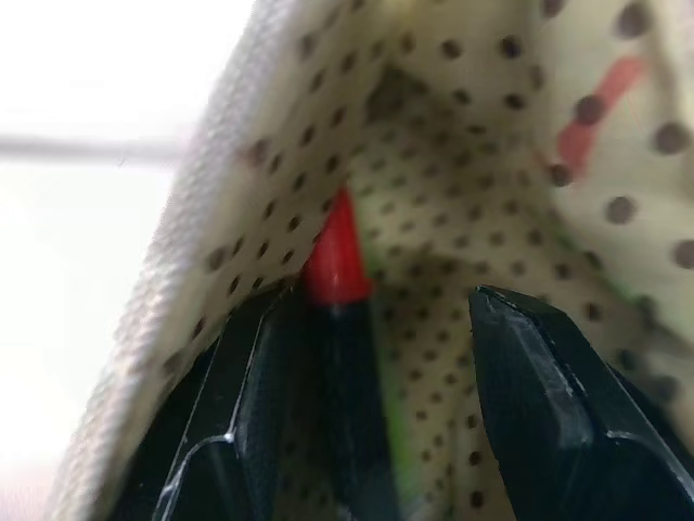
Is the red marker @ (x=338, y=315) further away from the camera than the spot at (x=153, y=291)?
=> yes
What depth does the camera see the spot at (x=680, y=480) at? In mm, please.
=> 55 millimeters
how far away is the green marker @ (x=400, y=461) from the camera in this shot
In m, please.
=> 0.108 meters
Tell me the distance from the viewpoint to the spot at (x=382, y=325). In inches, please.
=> 4.6 inches
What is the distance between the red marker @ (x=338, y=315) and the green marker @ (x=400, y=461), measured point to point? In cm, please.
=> 4.1 centimeters
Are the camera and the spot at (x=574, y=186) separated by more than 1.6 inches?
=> yes
